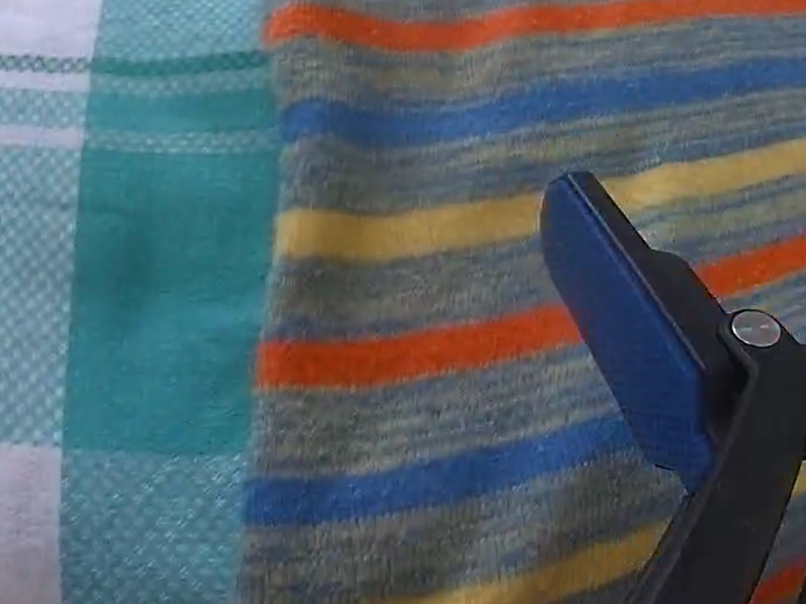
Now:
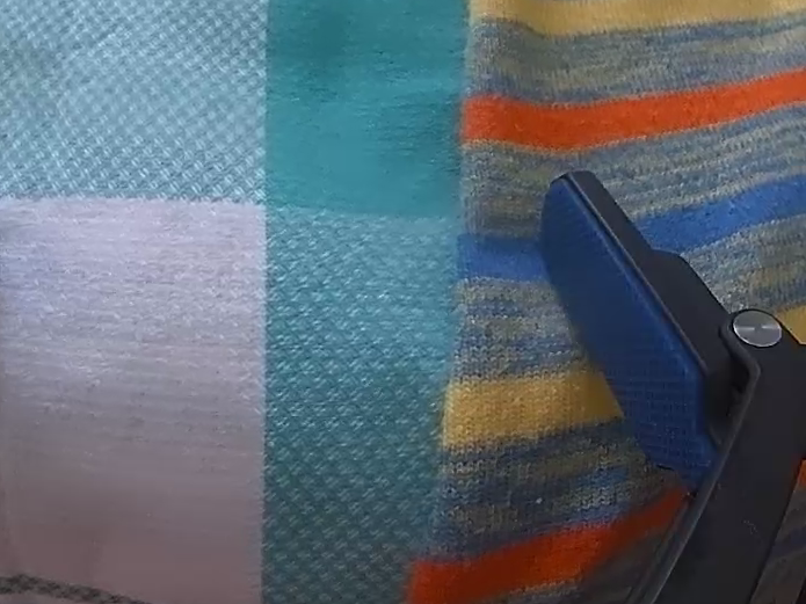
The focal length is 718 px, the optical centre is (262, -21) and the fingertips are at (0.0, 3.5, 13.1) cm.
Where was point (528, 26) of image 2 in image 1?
[336, 256]
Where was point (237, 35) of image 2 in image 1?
[44, 266]
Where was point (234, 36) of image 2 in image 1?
[42, 268]
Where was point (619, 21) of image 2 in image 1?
[444, 239]
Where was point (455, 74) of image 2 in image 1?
[261, 306]
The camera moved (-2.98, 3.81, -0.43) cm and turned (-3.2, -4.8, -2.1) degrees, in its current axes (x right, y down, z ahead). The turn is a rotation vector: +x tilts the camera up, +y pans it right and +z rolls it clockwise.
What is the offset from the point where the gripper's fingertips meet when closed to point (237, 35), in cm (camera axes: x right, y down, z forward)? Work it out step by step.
Same point in image 1: (44, 266)
Lens distortion: too large to triangulate
Depth ≈ 14.2 cm
Right of the camera = (x - centre x) · depth / focal length = (237 - 262) · 14.2 / 718 = -0.5 cm
Down from the camera = (y - centre y) · depth / focal length = (35 - (-21)) · 14.2 / 718 = 1.1 cm
From the fingertips = (right, down, depth) - fingertips = (-0.5, 1.1, 14.2) - (0.0, 3.5, 13.1) = (-0.5, -2.4, 1.1) cm
Between the fingers? no
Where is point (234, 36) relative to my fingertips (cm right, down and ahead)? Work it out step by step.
Same point in image 1: (42, 268)
Lens distortion: too large to triangulate
Depth ≈ 14.2 cm
Right of the camera = (x - centre x) · depth / focal length = (234 - 262) · 14.2 / 718 = -0.6 cm
Down from the camera = (y - centre y) · depth / focal length = (36 - (-21)) · 14.2 / 718 = 1.1 cm
From the fingertips = (right, down, depth) - fingertips = (-0.6, 1.1, 14.2) - (0.0, 3.5, 13.1) = (-0.6, -2.4, 1.1) cm
Between the fingers? no
